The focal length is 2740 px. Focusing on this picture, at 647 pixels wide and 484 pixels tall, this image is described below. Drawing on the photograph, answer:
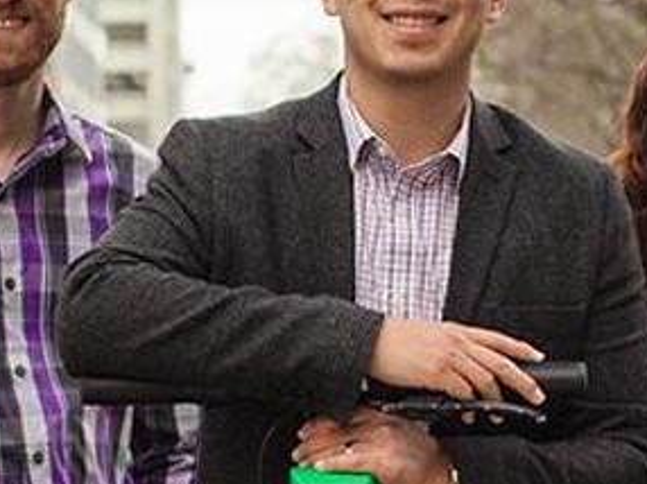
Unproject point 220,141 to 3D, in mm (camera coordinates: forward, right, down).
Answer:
(3829, -144, -140)

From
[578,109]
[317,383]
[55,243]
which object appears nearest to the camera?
[317,383]

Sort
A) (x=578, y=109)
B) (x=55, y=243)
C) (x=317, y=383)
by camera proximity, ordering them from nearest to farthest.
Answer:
(x=317, y=383), (x=55, y=243), (x=578, y=109)

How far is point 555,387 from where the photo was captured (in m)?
3.50

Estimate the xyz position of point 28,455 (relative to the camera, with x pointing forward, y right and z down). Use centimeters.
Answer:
(469, -51, 37)

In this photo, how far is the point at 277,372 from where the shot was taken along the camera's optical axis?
3.48 m

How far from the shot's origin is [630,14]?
3040 cm

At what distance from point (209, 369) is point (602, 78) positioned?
27.6 metres

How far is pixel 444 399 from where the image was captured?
11.4 ft

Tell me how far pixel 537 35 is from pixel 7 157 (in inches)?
1082

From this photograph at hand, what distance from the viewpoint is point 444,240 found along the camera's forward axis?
381cm

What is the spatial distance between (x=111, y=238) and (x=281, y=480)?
400mm

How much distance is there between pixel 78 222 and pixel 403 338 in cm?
151

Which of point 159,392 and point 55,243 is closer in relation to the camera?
point 159,392

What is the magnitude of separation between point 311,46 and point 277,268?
48.8m

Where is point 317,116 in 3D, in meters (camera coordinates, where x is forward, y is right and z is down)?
(3.85, -0.01, -0.18)

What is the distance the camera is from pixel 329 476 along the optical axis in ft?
11.1

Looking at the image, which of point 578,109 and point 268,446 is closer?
point 268,446

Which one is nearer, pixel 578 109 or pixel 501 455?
pixel 501 455

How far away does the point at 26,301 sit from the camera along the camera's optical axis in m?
4.78

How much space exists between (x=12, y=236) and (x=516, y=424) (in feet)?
4.64

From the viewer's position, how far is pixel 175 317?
355 centimetres

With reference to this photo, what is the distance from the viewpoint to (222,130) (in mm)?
3843
